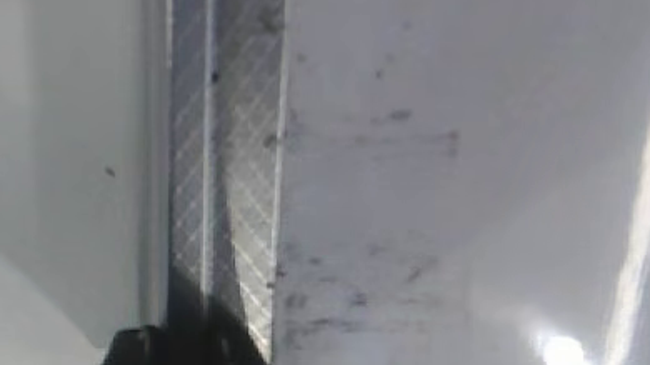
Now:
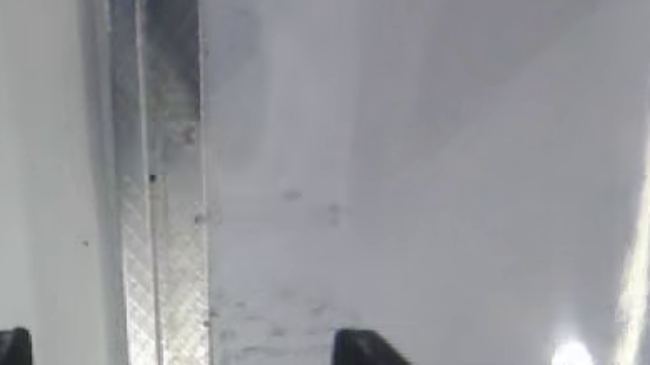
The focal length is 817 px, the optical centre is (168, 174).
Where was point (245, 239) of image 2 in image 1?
[330, 172]
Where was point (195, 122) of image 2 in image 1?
[278, 1]
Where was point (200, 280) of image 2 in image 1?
[267, 226]
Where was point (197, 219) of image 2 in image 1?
[269, 140]
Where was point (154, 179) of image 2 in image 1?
[217, 79]
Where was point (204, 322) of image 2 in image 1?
[267, 283]
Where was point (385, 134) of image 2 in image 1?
[529, 36]
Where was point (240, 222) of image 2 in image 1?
[326, 148]
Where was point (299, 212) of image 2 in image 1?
[404, 139]
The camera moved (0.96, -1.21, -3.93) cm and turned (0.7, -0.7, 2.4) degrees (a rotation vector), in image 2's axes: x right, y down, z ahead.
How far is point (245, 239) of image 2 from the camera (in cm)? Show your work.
Same point in image 1: (330, 172)
Lens distortion: small
Corrected for the turn = (330, 172) rotated by (-0.7, 0.7, -2.4) degrees = (340, 175)
Disparity in x = 340 - 245 = 95 px
Pixels from centre = 340 - 168 = 172 px
Depth = (focal length * move right - pixels from centre * move ahead) / disparity = (817 * 0.96 - 172 * (-3.93)) / 95 = (784.32 - (-675.96)) / 95 = 1460.28 / 95 = 15.4 cm
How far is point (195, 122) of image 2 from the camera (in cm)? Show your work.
Same point in image 1: (278, 1)
Lens distortion: small
Corrected for the turn = (278, 1) rotated by (-0.7, 0.7, -2.4) degrees = (281, 6)
Disparity in y = 6 - 122 = -116 px
Pixels from centre = 6 - 174 = -168 px
Depth = (focal length * move down - pixels from centre * move ahead) / disparity = (817 * (-1.21) - (-168) * (-3.93)) / (-116) = (-988.57 - 660.24) / (-116) = -1648.81 / (-116) = 14.2 cm
